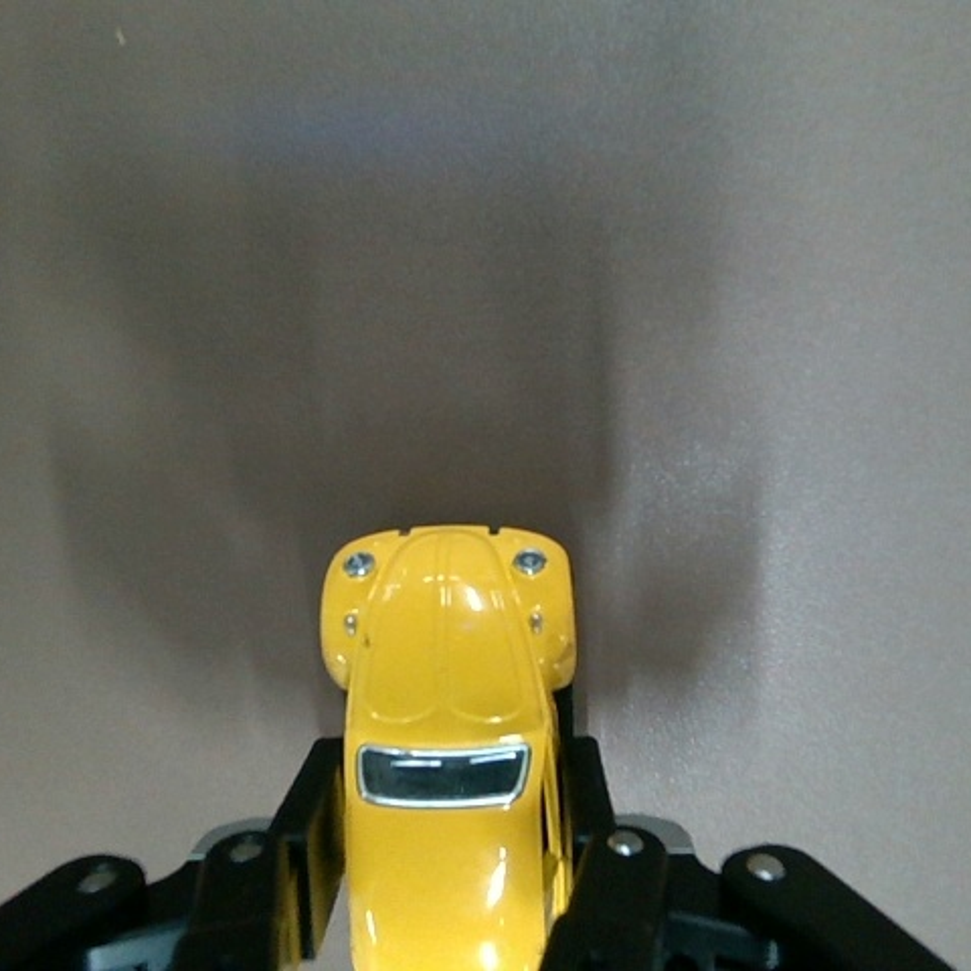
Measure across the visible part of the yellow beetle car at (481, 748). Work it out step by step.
Actual size ≈ 3.5 cm
Endpoints: (344, 748), (557, 748)
Size in pixels = 557 - 344 = 213 px
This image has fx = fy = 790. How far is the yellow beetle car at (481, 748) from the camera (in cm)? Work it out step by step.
Depth = focal length * actual size / size in pixels = 790 * 3.5 / 213 = 13.0 cm
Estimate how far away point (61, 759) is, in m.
0.167
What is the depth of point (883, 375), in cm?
14.1
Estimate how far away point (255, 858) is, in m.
0.112
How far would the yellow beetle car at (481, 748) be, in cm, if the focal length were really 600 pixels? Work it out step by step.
Depth = focal length * actual size / size in pixels = 600 * 3.5 / 213 = 9.9 cm
